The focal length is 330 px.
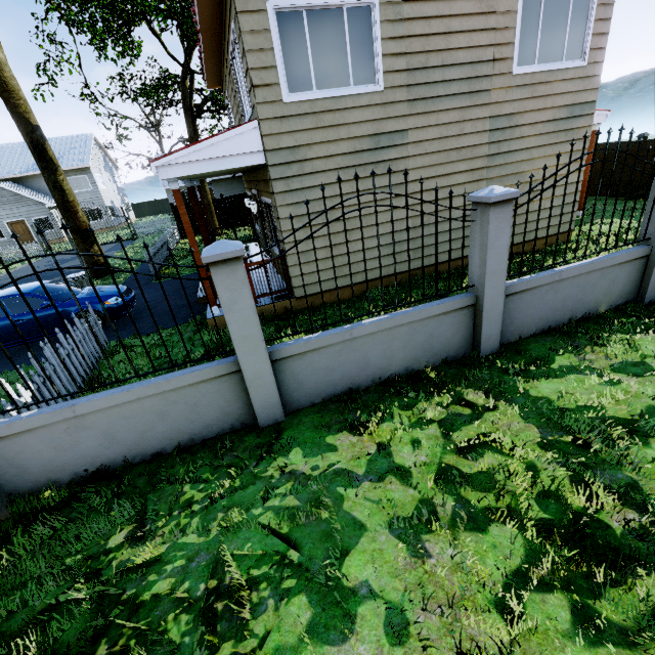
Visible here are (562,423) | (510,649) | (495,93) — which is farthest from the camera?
(495,93)

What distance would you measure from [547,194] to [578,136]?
1.42 m

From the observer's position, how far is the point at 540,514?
282 cm

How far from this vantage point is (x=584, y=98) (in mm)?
7676

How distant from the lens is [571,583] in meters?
2.36

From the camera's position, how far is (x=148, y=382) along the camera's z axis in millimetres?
3811

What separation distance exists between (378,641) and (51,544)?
11.0 feet

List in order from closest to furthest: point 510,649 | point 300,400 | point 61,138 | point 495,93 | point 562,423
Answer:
point 510,649 < point 562,423 < point 300,400 < point 495,93 < point 61,138

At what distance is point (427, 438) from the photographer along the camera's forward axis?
3.75m

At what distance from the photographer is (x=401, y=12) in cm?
596

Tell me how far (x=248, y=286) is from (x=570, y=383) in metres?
4.20

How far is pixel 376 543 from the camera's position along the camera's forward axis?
9.20ft

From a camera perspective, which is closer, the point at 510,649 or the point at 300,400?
the point at 510,649

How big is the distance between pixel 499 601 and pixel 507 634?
18cm

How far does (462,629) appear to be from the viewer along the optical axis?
2.23 m

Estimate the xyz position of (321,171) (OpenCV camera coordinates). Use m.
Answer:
(-0.11, -3.16, 6.63)

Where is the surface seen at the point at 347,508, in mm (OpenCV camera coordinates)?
(191, 1727, 3131)

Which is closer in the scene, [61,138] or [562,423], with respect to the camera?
[562,423]

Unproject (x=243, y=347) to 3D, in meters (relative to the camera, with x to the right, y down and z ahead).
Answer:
(-0.98, 0.23, 3.81)

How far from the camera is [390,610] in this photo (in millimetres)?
2379

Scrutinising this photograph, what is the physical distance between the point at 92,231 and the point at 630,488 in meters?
5.43

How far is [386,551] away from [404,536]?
0.20 metres

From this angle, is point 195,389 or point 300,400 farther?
point 300,400
